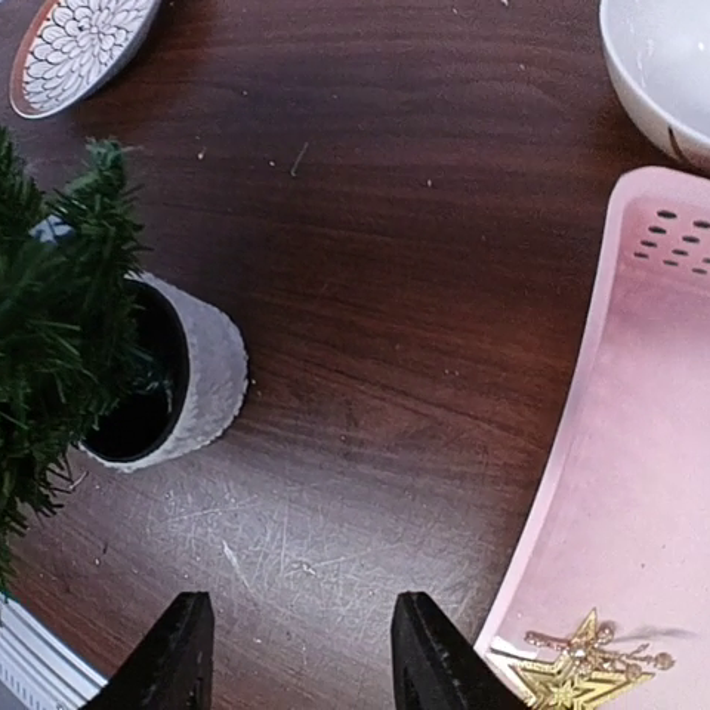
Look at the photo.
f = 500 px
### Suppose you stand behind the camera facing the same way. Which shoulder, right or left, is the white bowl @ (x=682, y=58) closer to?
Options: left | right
right

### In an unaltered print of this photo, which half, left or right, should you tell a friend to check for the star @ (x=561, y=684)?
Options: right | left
right

